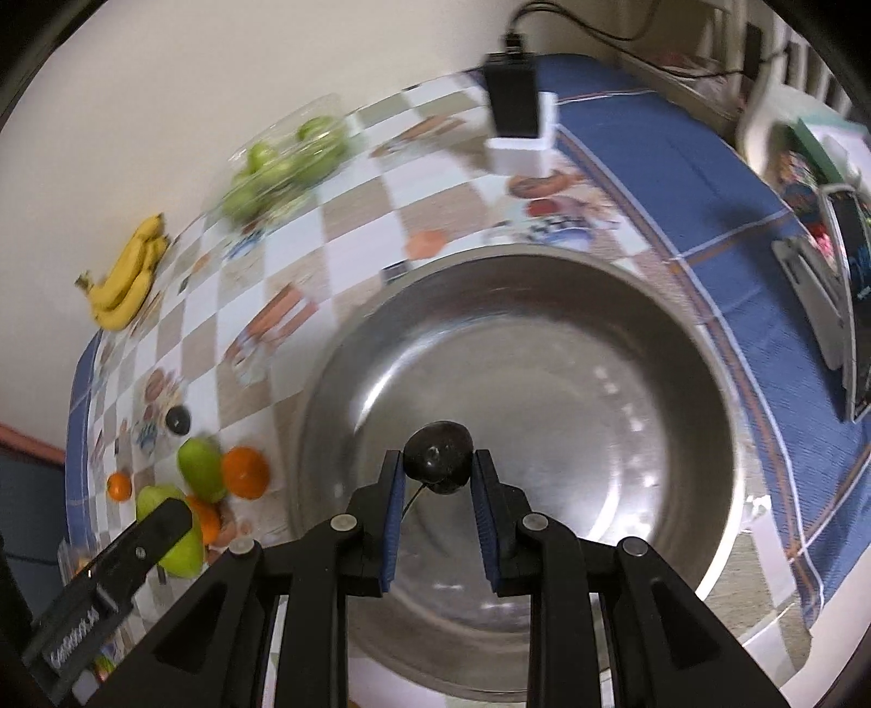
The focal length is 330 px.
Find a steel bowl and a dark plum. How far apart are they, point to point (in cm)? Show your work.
Steel bowl: pixel (545, 349), depth ~ 17.8 cm
Dark plum: pixel (439, 456), depth ~ 11.3 cm
Difference in the image plane ~ 7.3 cm
Depth difference = 17.8 - 11.3 = 6.5 cm
Total distance = sqrt(difference in the image plane**2 + depth difference**2) = sqrt(7.3**2 + 6.5**2) = 9.8 cm
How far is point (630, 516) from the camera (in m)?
0.14
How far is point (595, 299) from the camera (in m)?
0.16
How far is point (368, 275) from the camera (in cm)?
23.1
